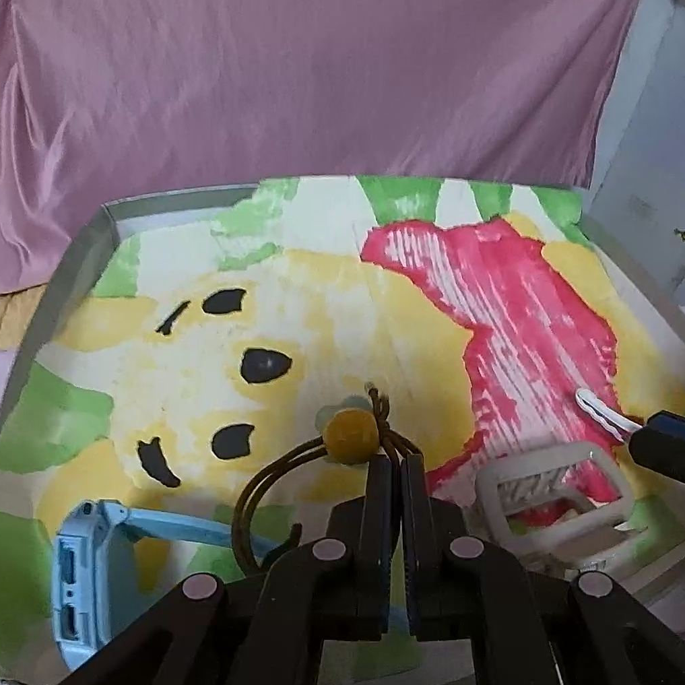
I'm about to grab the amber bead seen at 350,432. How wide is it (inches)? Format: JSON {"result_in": 0.7}
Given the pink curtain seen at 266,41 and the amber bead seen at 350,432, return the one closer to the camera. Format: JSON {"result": "amber bead"}
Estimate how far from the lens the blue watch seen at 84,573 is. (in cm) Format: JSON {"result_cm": 7.1}
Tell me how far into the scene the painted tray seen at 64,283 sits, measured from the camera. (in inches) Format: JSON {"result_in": 6.1}
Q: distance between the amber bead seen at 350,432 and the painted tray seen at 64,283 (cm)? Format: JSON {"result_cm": 16.4}
